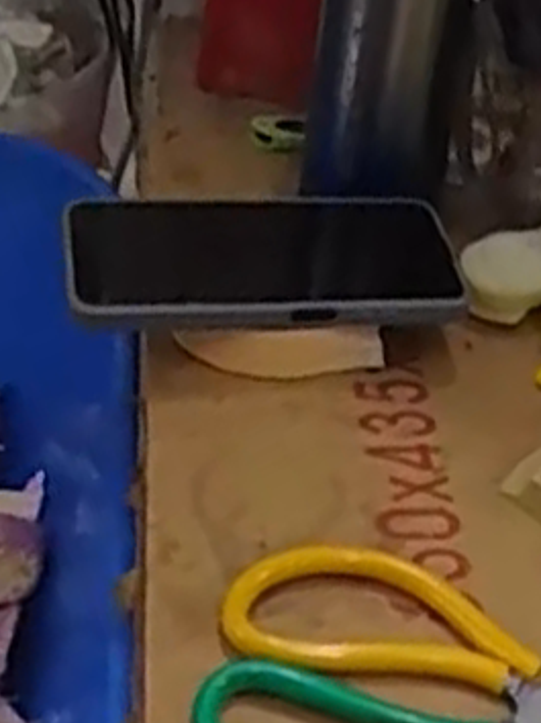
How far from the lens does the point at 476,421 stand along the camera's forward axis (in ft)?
1.852

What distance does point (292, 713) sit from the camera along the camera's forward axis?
1.470 ft

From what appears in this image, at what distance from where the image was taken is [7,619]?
657 mm

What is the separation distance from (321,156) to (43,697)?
0.277m

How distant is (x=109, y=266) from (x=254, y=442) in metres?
0.150

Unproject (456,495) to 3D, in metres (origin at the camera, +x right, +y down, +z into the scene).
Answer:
(0.072, 0.052, 0.533)

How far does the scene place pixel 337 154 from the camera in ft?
2.112

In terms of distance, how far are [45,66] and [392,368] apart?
2.777 ft

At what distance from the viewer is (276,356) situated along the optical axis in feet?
1.849

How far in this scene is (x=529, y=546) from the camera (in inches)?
20.23

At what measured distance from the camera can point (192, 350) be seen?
1.843 ft

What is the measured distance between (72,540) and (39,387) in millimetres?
142

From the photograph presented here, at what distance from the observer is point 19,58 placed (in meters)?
1.307

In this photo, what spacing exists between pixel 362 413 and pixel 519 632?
11.9 cm

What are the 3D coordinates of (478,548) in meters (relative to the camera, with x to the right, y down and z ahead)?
(0.077, 0.069, 0.513)

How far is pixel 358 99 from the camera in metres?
0.624

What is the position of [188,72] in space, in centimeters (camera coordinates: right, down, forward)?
(-4.5, -16.1, 76.9)

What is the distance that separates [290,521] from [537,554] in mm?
92
